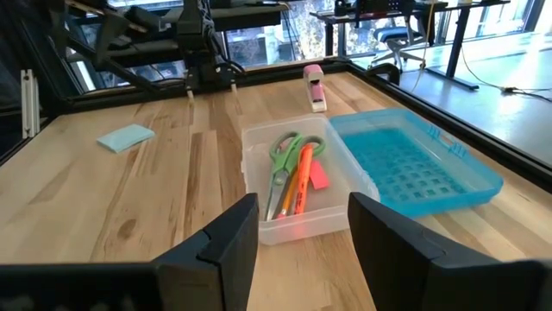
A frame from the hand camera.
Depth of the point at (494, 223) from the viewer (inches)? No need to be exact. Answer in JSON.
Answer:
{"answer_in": 11}
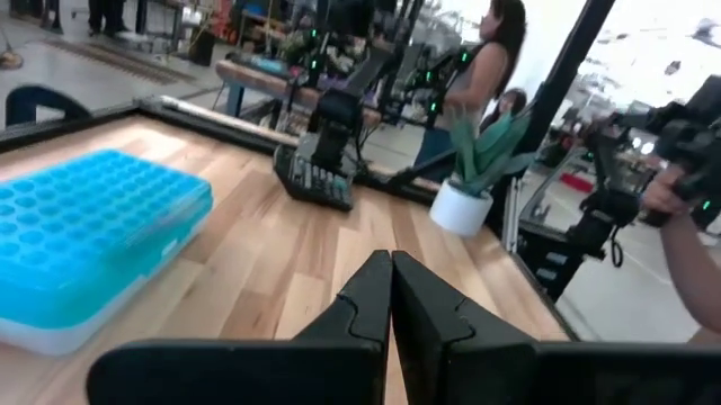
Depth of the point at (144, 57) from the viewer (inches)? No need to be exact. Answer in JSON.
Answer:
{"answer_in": 162}
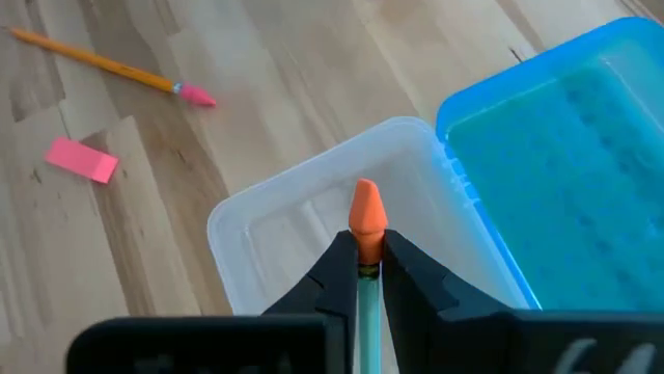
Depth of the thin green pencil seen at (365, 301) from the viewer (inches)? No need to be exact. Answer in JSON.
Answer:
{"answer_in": 4}
